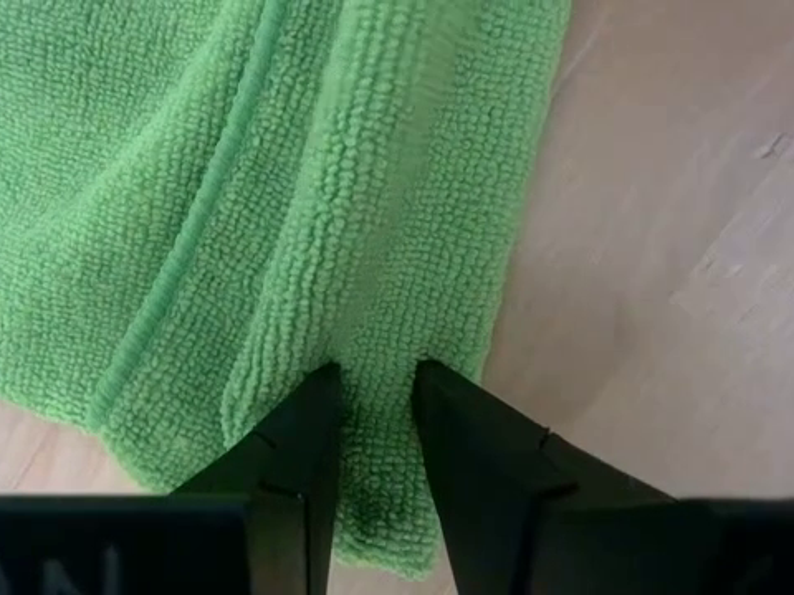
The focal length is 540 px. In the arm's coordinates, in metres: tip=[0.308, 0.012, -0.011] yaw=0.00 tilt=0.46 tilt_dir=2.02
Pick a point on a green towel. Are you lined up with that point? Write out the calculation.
Green towel: pixel (154, 200)
Spot straight below the gripper: (376, 397)
Error right in the picture ≈ -0.047 m
Error up in the picture ≈ 0.042 m
Picture right, in the arm's axes = (cos(yaw), sin(yaw)) = (cos(0.00), sin(0.00)) = (1.000, 0.000)
Picture up, in the arm's axes = (-sin(yaw), cos(yaw)) = (0.000, 1.000)
Move = error right * picture right + error up * picture up = -0.047 * (1.000, 0.000) + 0.042 * (0.000, 1.000) = (-0.047, 0.042) m
Goal = tip + move = (0.308, 0.012) + (-0.047, 0.042) = (0.261, 0.054) m
Distance to move = sqrt((-0.047)^2 + 0.042^2) = 0.063 m
Lined up (within 0.02 m)? 0.063 >= 0.02, so no
